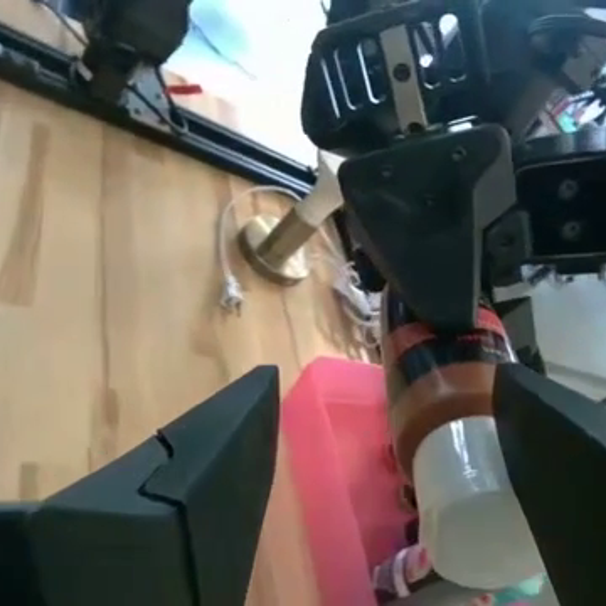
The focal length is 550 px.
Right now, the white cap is 3 centimeters from the gripper tips.
